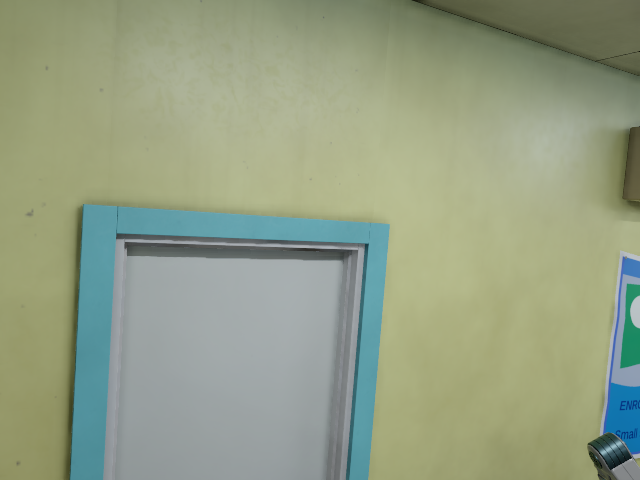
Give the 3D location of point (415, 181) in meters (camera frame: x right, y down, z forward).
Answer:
(0.311, -0.191, 1.690)

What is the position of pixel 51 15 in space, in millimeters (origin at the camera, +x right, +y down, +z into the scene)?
(-598, -500, 1155)

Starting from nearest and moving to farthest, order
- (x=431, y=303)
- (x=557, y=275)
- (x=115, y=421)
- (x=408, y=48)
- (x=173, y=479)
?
1. (x=115, y=421)
2. (x=173, y=479)
3. (x=408, y=48)
4. (x=431, y=303)
5. (x=557, y=275)

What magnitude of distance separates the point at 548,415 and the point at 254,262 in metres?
1.446

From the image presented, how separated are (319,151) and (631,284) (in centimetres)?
168.2

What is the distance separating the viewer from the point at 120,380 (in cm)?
136.0

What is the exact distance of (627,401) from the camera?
237.7 centimetres

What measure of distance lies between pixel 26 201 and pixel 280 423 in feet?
3.126

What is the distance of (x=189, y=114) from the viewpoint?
1.320m

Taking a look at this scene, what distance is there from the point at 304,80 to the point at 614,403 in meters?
2.013

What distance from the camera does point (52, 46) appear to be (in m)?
1.161

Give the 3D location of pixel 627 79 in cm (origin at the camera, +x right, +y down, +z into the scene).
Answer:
(129.4, -67.6, 218.4)

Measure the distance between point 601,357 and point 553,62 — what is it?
1.276 metres

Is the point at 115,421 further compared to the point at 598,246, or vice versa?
the point at 598,246

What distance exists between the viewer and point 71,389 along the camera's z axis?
1244 millimetres

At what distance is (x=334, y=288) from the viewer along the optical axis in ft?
5.424

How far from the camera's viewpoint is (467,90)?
176.2cm

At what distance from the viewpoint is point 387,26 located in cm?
158.4

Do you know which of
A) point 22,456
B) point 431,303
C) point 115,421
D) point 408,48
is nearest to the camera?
point 22,456

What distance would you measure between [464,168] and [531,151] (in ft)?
1.122

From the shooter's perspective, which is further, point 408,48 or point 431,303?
point 431,303

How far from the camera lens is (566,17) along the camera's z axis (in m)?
1.659
